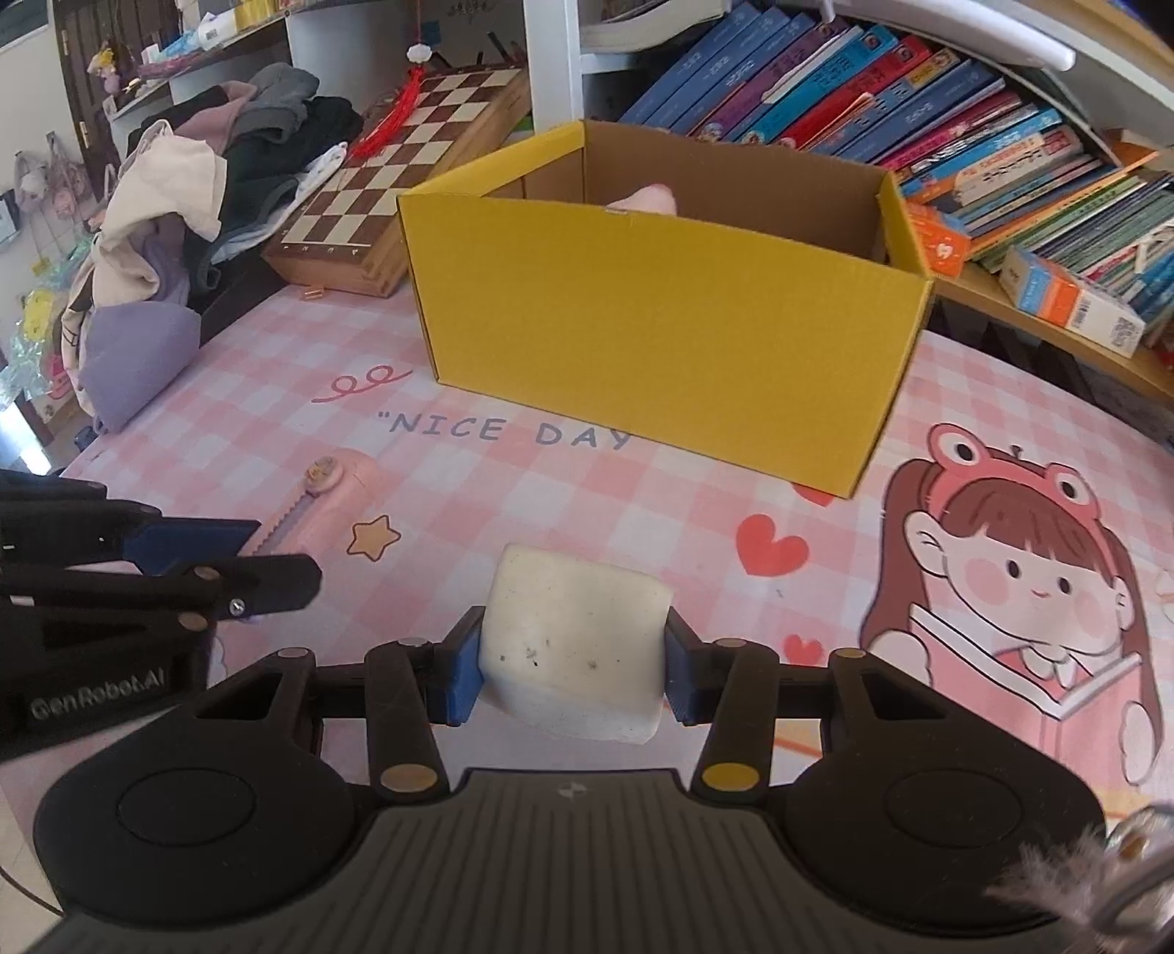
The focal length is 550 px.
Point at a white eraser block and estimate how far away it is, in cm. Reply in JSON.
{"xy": [577, 646], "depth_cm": 12.4}
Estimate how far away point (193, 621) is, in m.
0.096
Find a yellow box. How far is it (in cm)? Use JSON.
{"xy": [661, 331], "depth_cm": 22.4}
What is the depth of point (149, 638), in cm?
8.3
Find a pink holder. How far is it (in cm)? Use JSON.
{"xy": [323, 507], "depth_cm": 17.2}
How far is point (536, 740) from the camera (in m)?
0.177
